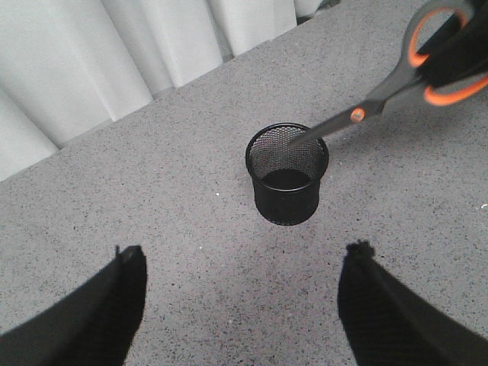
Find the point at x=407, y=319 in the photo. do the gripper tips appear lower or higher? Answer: Higher.
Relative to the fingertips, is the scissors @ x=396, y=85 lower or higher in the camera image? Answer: Higher.
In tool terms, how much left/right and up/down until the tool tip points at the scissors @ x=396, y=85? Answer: Right by 0.124 m / up by 0.027 m.
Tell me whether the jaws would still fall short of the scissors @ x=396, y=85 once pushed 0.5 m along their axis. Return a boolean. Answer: False
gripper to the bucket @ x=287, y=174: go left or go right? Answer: Right.
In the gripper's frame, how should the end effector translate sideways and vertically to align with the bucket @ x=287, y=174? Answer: Right by 0.062 m / down by 0.108 m.
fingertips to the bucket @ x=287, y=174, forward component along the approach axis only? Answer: ~0.359 m.
